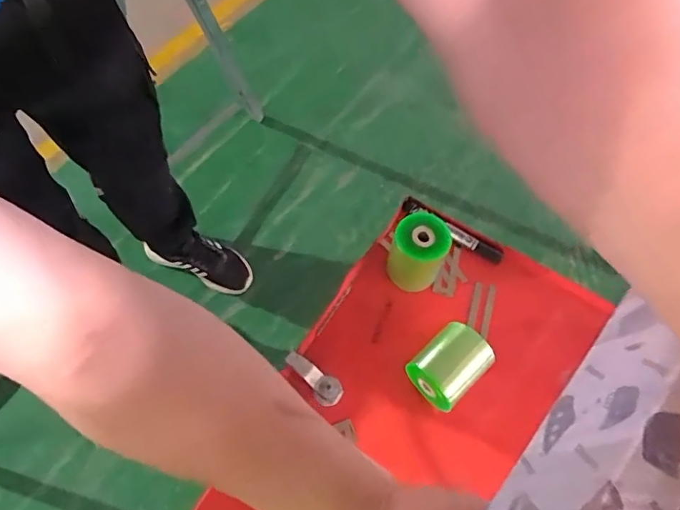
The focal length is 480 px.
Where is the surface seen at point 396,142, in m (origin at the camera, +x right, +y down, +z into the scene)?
(0.198, -0.397, 1.716)

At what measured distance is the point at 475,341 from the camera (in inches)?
19.95

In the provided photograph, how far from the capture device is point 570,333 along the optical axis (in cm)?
58.0

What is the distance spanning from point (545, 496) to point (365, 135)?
1619 millimetres

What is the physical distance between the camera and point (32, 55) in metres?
0.562

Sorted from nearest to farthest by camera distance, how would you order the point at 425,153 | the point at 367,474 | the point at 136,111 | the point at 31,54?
1. the point at 367,474
2. the point at 31,54
3. the point at 136,111
4. the point at 425,153

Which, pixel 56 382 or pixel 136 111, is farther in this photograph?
pixel 136 111

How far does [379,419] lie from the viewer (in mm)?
540

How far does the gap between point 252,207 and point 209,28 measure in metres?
0.528

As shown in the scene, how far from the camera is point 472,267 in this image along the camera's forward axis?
622 mm

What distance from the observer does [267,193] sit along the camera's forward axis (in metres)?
1.516

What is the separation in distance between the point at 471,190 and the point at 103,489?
130.9cm

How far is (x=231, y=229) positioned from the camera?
1402 millimetres

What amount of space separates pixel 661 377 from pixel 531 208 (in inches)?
51.15

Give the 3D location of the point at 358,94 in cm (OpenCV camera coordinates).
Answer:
(6.6, -58.1, 175.6)

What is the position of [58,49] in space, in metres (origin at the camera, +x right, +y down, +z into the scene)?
(-0.344, -0.251, 0.576)

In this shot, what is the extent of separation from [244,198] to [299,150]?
10.33 inches

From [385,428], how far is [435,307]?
0.505 ft

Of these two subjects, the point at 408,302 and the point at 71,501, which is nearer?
the point at 408,302

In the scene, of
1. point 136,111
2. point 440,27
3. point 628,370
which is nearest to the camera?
point 440,27

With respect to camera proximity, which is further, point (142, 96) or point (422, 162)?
point (422, 162)

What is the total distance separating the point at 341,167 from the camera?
60.17 inches

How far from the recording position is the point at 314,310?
133.7 cm
